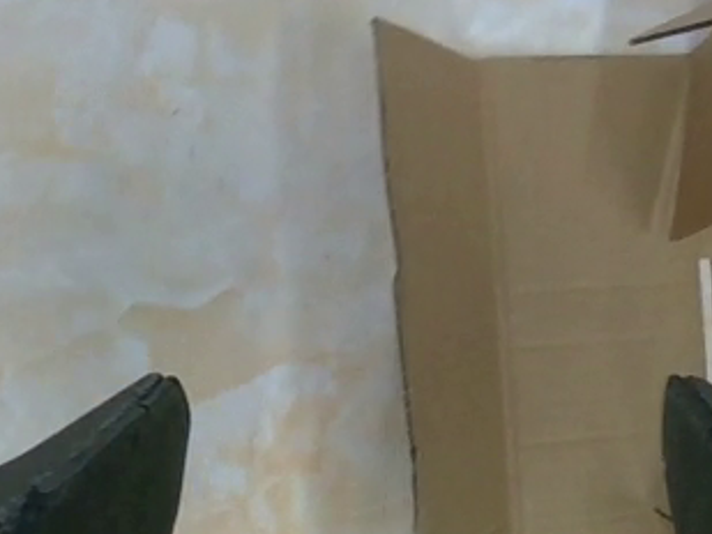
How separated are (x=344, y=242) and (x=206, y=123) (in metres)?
0.05

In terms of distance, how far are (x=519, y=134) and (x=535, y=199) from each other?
1.9 cm

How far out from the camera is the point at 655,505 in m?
0.28

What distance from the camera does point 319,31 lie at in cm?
27.4

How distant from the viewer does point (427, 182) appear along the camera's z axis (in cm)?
26.7

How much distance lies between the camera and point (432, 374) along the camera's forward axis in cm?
26.2

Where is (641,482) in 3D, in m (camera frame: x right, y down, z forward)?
(0.082, 0.061, 0.279)

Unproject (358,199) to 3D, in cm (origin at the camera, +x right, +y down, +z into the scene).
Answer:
(0.1, -1.9, 27.3)

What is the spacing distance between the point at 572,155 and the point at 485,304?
5.0 centimetres

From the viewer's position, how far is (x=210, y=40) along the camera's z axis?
27.0 centimetres

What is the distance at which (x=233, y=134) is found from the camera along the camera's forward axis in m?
0.27

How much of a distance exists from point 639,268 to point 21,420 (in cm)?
17.3

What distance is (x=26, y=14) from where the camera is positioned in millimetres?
265

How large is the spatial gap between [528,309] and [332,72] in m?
0.09

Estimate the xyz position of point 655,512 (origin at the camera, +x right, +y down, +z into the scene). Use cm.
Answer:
(8.6, 7.0, 27.9)

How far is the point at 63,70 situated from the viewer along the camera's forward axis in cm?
26.6

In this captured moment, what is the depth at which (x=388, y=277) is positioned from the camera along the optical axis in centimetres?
27.3

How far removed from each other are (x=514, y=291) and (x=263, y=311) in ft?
0.23
